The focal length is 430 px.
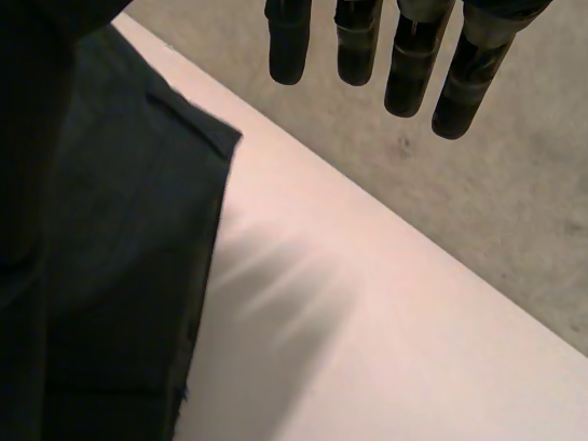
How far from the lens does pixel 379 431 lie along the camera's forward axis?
0.279 metres

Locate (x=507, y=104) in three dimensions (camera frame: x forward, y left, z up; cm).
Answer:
(47.4, -23.1, 12.6)

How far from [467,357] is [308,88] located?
0.369m

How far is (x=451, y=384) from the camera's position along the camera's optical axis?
34.1 cm

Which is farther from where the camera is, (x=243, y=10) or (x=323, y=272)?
(x=243, y=10)

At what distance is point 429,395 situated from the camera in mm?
323

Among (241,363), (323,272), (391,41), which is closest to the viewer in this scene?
(241,363)

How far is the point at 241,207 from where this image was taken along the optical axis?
399 mm

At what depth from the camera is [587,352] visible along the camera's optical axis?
0.500 metres

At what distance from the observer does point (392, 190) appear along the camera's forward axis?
54.7 centimetres

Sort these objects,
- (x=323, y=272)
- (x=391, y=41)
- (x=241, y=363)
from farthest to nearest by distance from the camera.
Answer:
(x=391, y=41), (x=323, y=272), (x=241, y=363)

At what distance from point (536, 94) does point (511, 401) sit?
0.312 m

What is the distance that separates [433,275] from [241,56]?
15.00 inches

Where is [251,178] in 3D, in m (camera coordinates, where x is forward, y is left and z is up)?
(0.441, 0.044, 0.043)

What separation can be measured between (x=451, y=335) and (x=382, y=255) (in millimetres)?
103

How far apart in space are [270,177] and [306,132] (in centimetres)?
14.2

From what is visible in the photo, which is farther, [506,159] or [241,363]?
[506,159]

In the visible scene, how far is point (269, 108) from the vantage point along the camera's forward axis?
0.587 m

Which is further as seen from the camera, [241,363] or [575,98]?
[575,98]

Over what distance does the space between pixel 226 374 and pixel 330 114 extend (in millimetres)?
382

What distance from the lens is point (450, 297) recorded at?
440 millimetres

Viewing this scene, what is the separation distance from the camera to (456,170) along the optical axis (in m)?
0.511

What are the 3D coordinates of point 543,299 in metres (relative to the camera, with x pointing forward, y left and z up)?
(0.506, -0.291, -0.092)
